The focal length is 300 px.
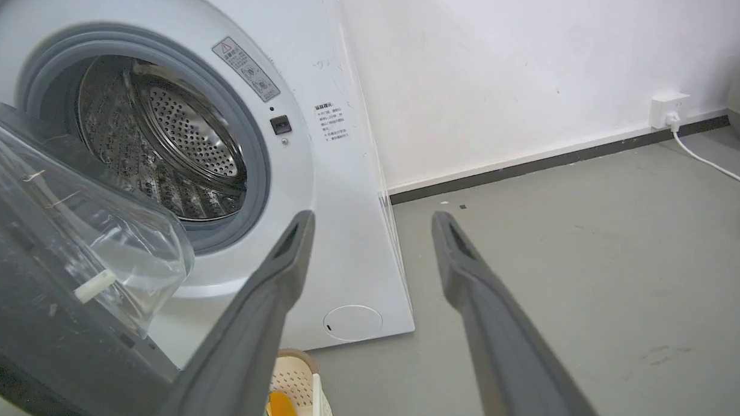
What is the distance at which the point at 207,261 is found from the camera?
49.5 centimetres

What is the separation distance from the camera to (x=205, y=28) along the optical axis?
12.44 inches

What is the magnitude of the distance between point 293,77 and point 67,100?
1.127 ft

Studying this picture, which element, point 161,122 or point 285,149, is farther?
point 161,122

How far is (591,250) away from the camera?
675mm

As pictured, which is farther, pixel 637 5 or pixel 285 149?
pixel 637 5

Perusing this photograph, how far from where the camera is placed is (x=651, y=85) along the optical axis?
840 millimetres

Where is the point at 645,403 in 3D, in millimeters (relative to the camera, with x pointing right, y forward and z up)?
(412, 424, -293)

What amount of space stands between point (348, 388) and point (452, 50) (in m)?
0.845

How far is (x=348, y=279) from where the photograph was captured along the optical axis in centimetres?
50.5

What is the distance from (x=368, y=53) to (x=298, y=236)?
0.815 m

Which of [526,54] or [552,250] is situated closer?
[552,250]

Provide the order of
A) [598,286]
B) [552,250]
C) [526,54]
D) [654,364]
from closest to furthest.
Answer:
[654,364]
[598,286]
[552,250]
[526,54]

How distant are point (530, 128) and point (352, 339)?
2.626 feet

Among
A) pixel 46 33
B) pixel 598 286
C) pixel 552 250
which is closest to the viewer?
pixel 46 33

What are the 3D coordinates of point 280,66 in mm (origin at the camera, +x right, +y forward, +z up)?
(-100, 324, 158)

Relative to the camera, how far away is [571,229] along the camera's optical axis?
2.436 feet

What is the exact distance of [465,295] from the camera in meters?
0.084

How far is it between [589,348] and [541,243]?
0.906 feet

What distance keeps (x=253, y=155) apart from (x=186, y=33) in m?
0.155

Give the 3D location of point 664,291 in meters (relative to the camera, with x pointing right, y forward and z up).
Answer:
(0.565, 0.549, -0.162)

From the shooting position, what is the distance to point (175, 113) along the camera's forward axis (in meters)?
0.732

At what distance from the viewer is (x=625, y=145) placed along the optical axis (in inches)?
36.63
